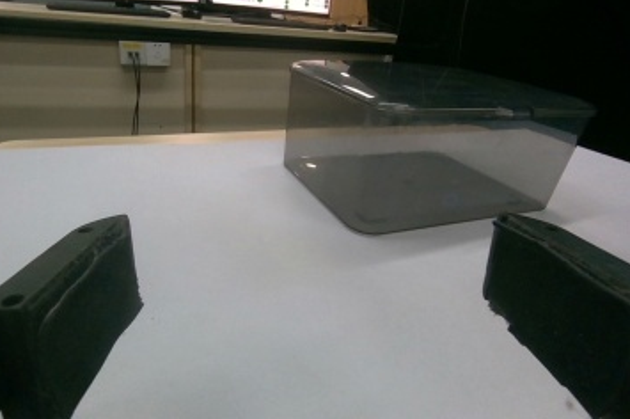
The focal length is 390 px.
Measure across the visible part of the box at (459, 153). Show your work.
Physical size ≈ 25.4 cm
Endpoints: (285, 139), (565, 163)
Size in the image = √((565 - 285)² + (163 - 139)²) = 281 px
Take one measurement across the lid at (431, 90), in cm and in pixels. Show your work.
Physical size ≈ 23.5 cm
Endpoints: (317, 81), (584, 102)
Size in the image = √((584 - 317)² + (102 - 81)²) = 268 px
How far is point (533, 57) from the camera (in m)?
1.25
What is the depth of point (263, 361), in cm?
18.9
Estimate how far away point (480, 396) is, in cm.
18.1
